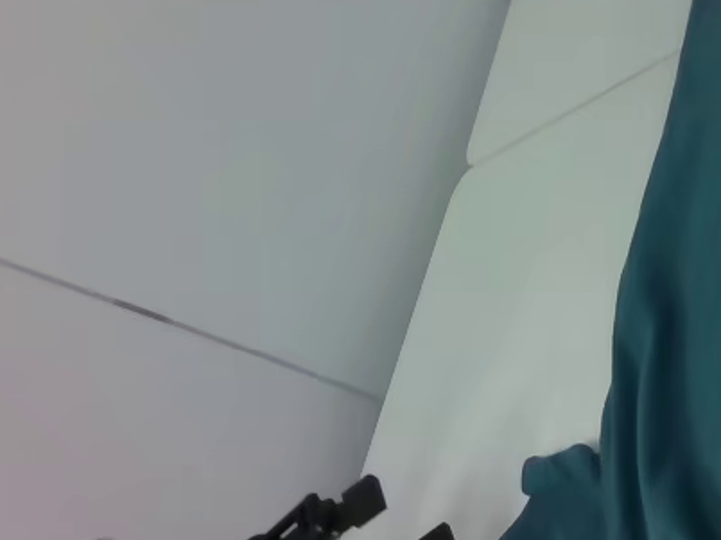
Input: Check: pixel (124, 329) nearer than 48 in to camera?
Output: Yes
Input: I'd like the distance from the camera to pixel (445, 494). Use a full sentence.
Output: The camera depth at pixel (445, 494) is 29.0 in.
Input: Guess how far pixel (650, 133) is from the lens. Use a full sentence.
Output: The picture puts pixel (650, 133) at a depth of 24.4 in.
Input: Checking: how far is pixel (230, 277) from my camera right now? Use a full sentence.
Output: The estimated depth of pixel (230, 277) from the camera is 38.1 in.
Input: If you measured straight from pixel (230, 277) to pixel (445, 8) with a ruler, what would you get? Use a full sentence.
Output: The real-world distance between pixel (230, 277) and pixel (445, 8) is approximately 12.7 in.
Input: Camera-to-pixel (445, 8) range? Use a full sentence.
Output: From the look of it, pixel (445, 8) is 39.8 in from the camera.
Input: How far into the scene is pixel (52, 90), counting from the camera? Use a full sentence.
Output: In camera coordinates, pixel (52, 90) has a depth of 36.1 in.
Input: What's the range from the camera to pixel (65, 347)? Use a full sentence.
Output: The range from the camera to pixel (65, 347) is 36.7 in.
